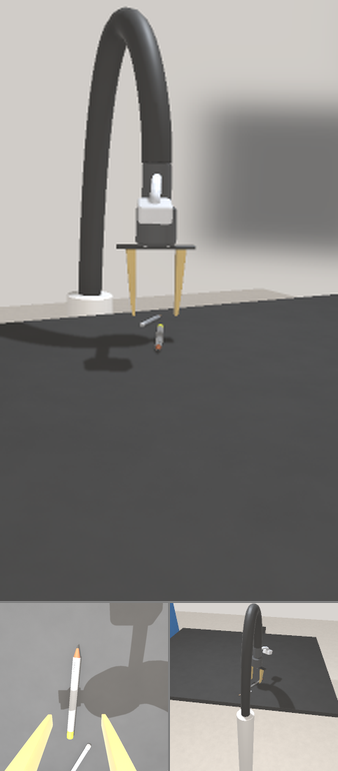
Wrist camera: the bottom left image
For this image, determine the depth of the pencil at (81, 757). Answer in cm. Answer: 22
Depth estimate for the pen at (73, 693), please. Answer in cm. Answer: 19
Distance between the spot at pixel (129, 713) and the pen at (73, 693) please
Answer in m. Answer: 0.09
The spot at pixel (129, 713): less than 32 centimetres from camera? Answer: yes
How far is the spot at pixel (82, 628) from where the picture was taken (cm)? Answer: 17
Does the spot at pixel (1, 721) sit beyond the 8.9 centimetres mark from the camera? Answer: yes
